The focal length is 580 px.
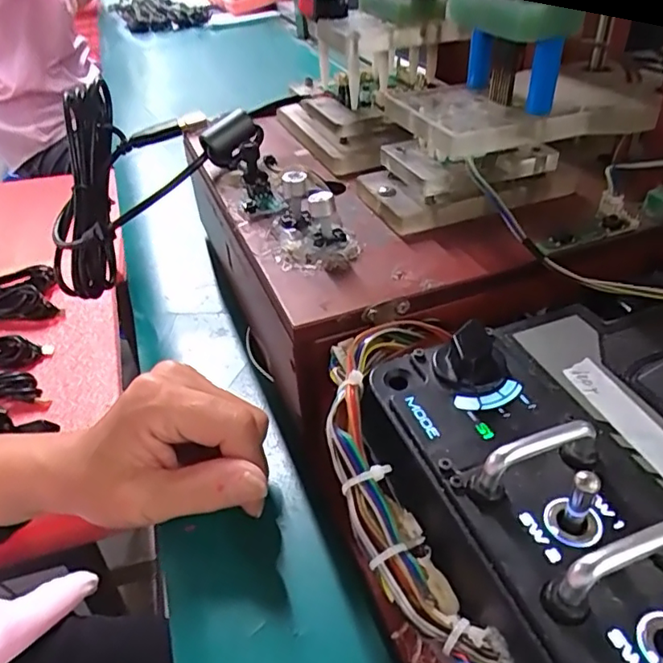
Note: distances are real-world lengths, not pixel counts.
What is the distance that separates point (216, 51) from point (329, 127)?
0.881 m

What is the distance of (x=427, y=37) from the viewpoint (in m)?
0.317

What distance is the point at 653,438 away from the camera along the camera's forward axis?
16.6 centimetres

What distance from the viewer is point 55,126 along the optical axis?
1.244 metres

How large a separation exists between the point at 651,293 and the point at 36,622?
1.270ft

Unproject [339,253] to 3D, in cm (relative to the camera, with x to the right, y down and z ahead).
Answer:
(0.3, -3.2, 23.8)

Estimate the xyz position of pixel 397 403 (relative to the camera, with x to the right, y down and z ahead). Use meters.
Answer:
(0.020, 0.022, 0.179)

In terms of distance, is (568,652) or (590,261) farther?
(590,261)

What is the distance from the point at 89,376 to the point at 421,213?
483 millimetres

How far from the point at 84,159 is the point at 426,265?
0.863 feet

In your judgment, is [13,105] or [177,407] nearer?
[177,407]

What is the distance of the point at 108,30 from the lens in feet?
3.710

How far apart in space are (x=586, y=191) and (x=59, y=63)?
1296mm

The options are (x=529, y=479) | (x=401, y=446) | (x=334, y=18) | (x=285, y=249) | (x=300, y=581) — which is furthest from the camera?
(x=334, y=18)

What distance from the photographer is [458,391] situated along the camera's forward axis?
17.9 cm

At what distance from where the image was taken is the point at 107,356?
2.120 feet

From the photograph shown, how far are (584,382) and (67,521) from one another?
50.7 centimetres

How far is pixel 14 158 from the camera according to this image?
1308mm

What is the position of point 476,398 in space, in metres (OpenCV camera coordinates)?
(0.044, 0.020, 0.176)

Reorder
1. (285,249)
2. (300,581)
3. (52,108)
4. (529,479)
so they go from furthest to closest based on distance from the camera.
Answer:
(52,108) > (285,249) > (300,581) > (529,479)

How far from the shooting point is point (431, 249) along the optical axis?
0.243 meters

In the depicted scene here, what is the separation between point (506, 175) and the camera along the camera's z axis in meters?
0.260
